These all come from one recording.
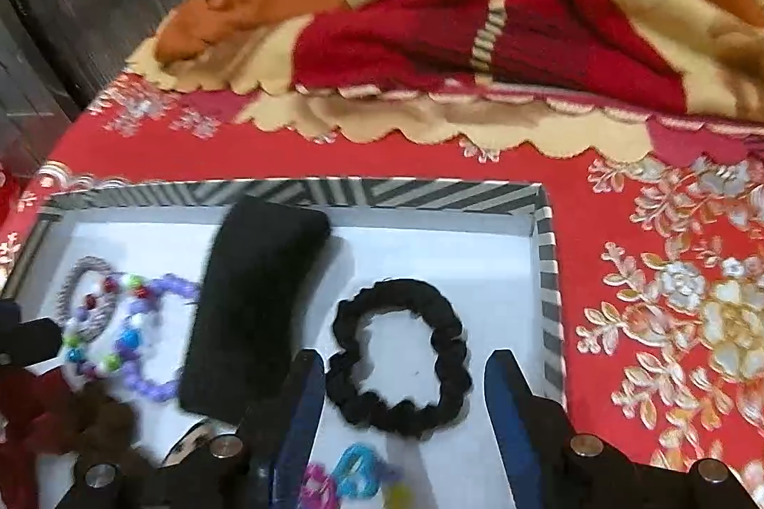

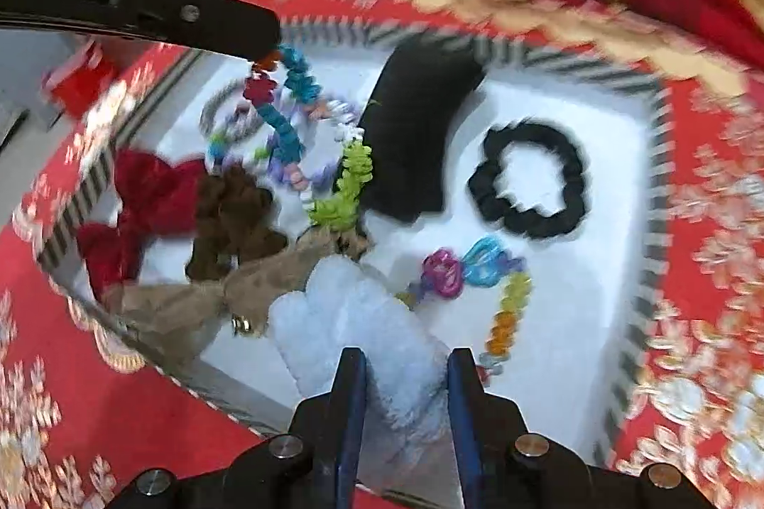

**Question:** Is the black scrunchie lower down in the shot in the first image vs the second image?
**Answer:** yes

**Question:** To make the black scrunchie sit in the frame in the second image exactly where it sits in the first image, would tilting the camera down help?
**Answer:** no

